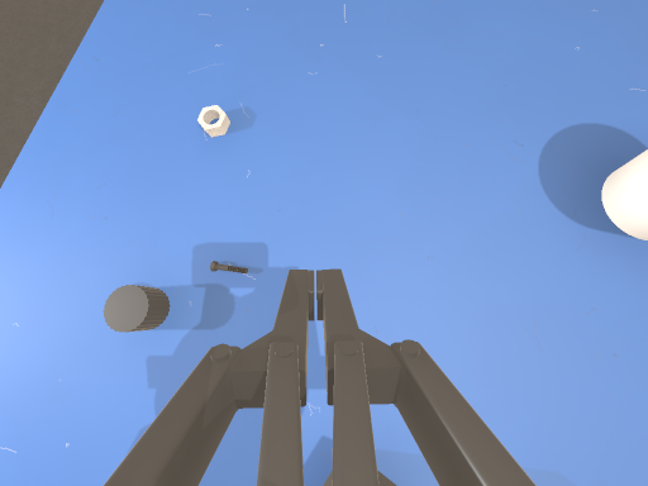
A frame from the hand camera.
The estimated depth of the nut at x=210, y=117 from the camera is 22.6 centimetres.
The estimated depth of the bolt at x=225, y=267 from the camera is 19.6 centimetres.
The estimated depth of the cap at x=136, y=308 from the camera is 17.5 centimetres.
The estimated depth of point x=630, y=0 from the camera is 23.4 centimetres.
The estimated depth of point x=232, y=49 from the camera is 24.4 centimetres.
